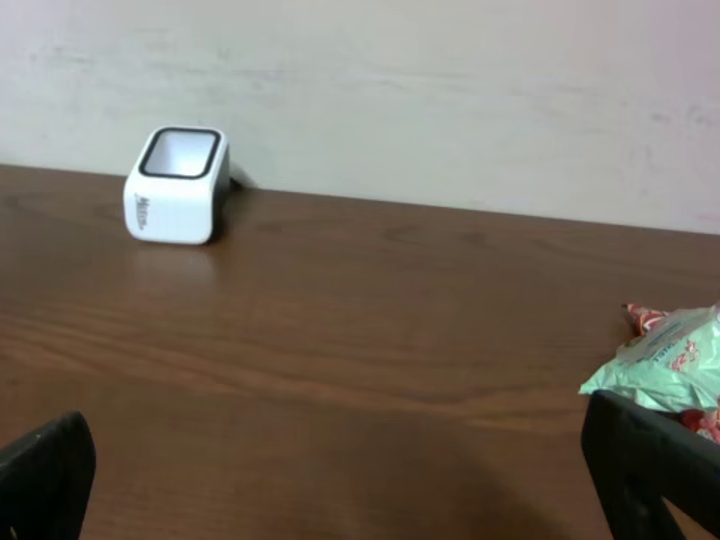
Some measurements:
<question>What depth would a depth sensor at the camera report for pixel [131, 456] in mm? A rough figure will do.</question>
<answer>271 mm</answer>
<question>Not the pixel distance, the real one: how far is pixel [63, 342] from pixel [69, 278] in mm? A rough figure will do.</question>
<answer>91 mm</answer>
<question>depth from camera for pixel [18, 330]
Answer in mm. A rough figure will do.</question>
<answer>351 mm</answer>
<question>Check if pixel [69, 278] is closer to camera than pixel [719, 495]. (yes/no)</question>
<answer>no</answer>
